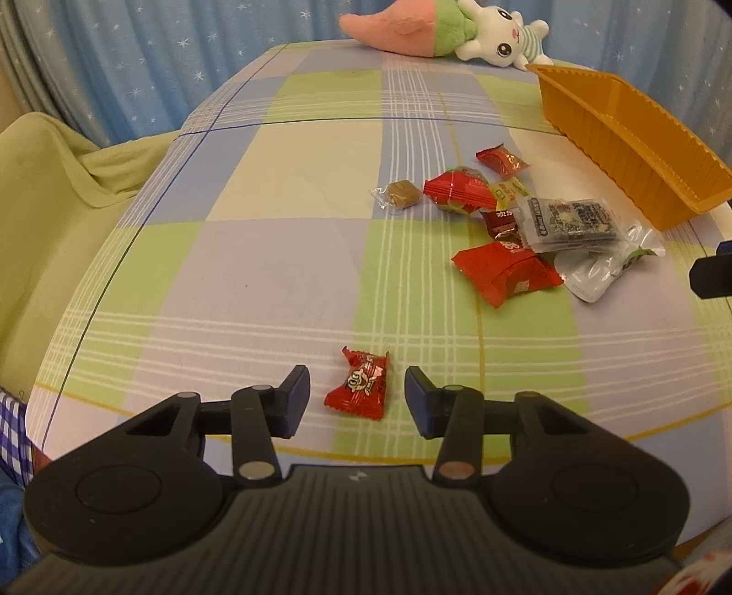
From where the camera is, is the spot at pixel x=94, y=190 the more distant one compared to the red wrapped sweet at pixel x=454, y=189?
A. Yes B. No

A.

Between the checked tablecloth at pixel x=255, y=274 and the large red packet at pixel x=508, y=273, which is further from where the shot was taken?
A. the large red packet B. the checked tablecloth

B.

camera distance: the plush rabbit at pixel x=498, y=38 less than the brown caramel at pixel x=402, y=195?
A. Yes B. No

B.

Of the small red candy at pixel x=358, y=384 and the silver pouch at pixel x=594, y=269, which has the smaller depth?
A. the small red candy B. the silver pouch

A.

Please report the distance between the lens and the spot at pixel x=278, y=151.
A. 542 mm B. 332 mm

B.

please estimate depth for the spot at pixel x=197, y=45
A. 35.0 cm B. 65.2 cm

B.

